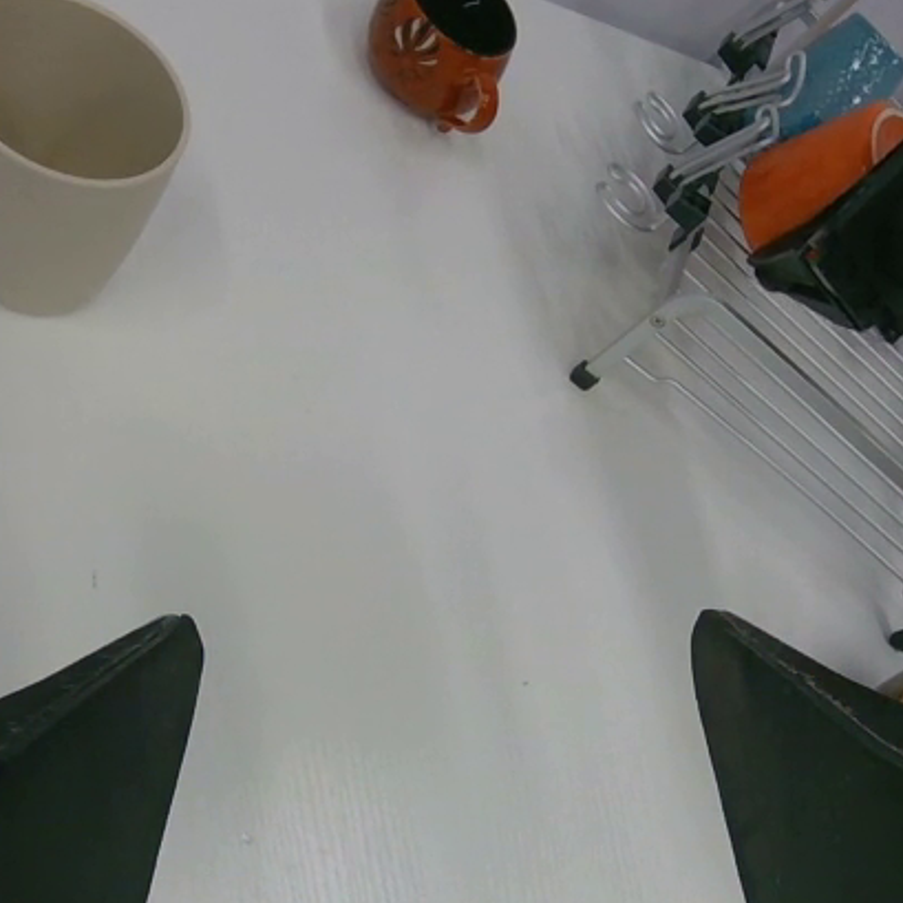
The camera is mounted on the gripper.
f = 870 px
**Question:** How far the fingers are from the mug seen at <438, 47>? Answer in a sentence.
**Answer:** The mug seen at <438, 47> sits 42.3 cm from the gripper's fingertips.

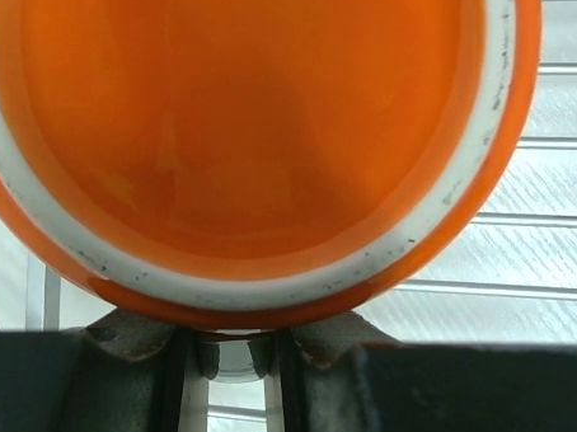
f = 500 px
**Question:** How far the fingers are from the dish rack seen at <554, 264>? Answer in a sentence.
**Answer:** The dish rack seen at <554, 264> sits 12.8 cm from the gripper's fingertips.

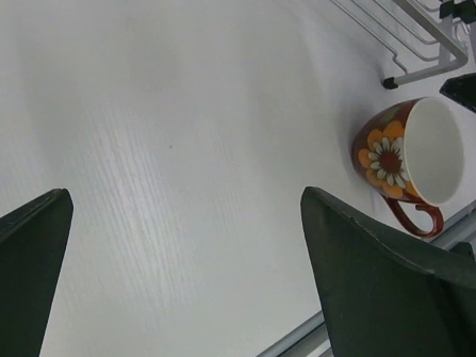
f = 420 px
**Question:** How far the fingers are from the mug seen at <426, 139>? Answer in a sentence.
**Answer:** The mug seen at <426, 139> sits 41.7 cm from the gripper's fingertips.

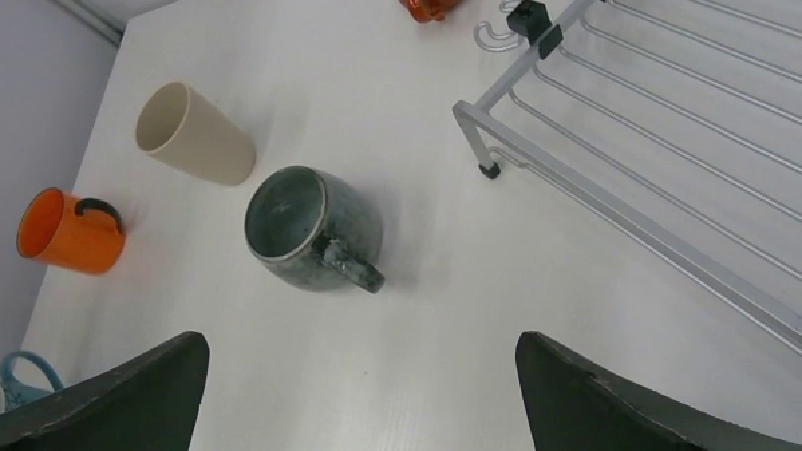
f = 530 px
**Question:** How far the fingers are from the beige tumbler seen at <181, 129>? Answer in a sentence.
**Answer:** The beige tumbler seen at <181, 129> sits 40.1 cm from the gripper's fingertips.

